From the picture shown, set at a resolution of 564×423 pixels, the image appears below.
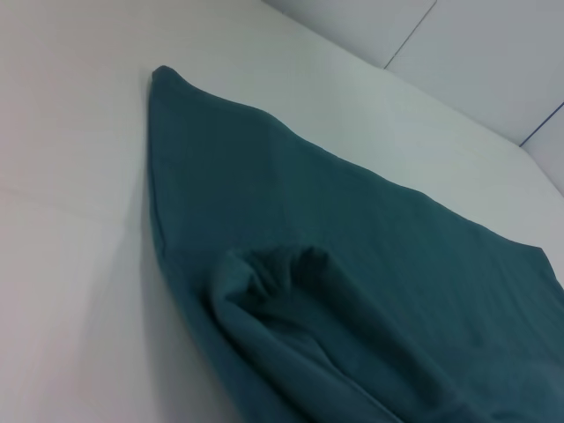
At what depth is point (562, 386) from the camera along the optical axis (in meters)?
0.470

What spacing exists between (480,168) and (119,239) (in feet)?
2.144

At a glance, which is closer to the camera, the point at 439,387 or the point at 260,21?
the point at 439,387

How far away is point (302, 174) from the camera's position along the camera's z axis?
0.476 metres

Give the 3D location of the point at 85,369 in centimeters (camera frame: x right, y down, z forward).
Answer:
(-8.4, 6.8, 23.8)

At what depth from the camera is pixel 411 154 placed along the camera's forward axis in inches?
27.02

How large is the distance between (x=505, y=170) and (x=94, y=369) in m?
0.808

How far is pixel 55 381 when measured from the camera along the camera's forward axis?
22.7 centimetres

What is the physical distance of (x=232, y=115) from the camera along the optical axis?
466 millimetres

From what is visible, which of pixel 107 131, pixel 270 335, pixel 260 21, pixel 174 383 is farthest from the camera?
pixel 260 21

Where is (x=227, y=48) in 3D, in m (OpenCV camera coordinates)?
(-0.053, -0.182, 0.588)

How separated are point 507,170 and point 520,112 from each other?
199 millimetres

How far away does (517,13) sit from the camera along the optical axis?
0.880 meters

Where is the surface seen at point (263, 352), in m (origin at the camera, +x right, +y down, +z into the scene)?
(-0.007, 0.076, 0.296)

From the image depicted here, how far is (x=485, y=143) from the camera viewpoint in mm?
948

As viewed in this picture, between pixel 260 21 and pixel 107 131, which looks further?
pixel 260 21

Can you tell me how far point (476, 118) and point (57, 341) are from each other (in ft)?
3.080

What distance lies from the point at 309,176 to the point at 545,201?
0.586 m

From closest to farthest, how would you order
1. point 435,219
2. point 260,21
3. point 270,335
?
point 270,335 < point 435,219 < point 260,21

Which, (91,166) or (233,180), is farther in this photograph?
(233,180)

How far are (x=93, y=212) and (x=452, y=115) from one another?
30.82 inches

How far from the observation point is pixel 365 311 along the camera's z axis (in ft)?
1.219

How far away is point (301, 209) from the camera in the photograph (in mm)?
435
